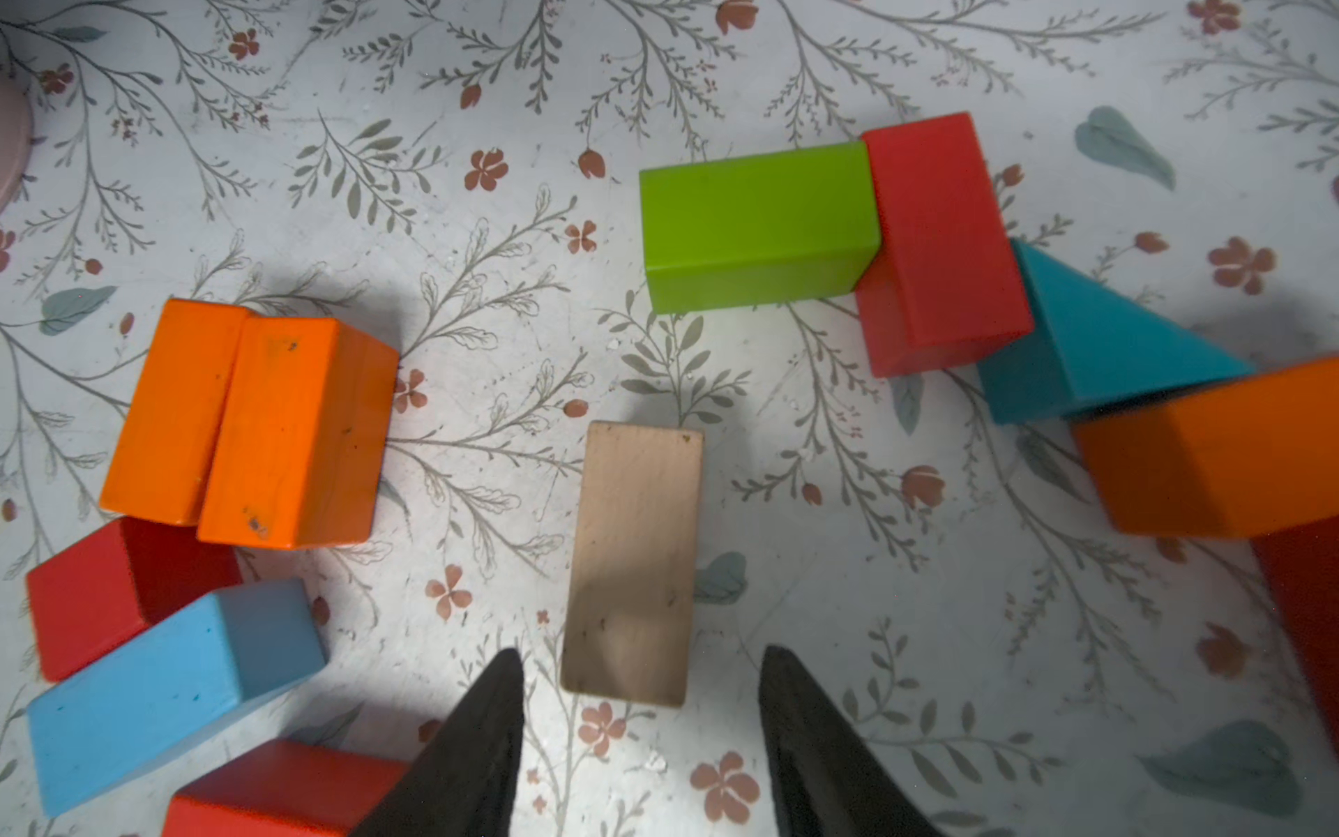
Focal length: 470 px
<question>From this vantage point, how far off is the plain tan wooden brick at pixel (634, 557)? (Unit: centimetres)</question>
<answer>About 11.1 cm from the camera.</answer>
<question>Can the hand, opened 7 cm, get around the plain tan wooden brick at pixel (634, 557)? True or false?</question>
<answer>True</answer>
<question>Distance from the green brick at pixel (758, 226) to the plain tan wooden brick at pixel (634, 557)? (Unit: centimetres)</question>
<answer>Estimated: 8.4 cm.</answer>
